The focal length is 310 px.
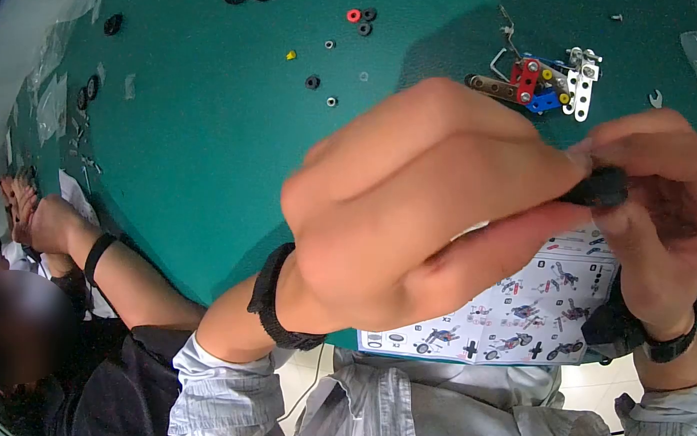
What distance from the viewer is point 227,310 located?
0.816 feet

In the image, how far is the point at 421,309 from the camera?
4.26 inches

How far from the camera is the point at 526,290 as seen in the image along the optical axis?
8.38 inches

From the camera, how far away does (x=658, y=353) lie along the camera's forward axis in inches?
4.76

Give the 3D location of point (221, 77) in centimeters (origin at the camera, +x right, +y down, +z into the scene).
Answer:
(-12.6, -13.2, 25.4)

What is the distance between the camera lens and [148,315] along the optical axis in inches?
12.70

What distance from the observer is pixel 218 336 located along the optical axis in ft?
0.81

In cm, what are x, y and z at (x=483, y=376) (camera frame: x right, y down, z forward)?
(16.6, 20.3, 32.9)

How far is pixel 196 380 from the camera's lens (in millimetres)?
239

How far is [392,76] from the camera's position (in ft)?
0.66

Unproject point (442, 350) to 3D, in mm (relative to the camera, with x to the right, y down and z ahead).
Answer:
(85, 124, 260)

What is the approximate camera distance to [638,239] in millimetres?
72
